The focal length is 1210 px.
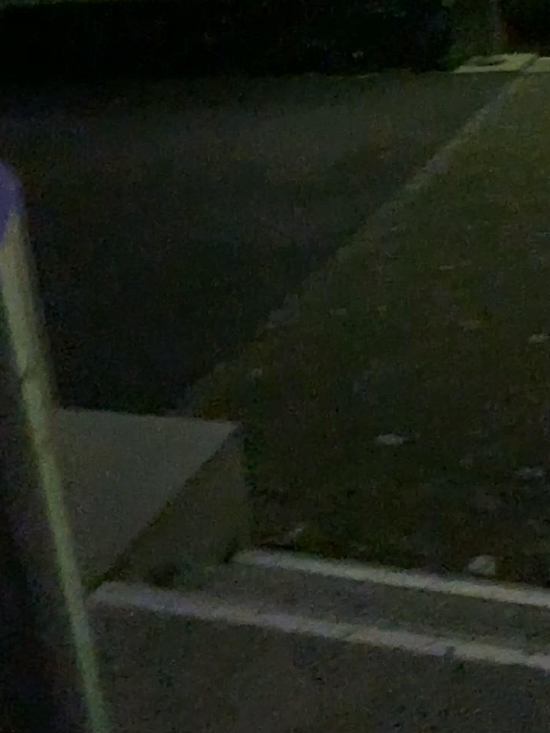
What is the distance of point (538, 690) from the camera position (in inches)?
80.1

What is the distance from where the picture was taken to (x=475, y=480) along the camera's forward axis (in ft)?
11.9

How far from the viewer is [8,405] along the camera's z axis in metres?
1.20

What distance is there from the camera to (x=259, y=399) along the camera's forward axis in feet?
14.1

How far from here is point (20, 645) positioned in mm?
1262

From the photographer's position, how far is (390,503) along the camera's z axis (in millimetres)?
3516

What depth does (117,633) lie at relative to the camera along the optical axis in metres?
2.32

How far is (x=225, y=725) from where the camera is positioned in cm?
202

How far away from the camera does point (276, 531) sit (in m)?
3.35
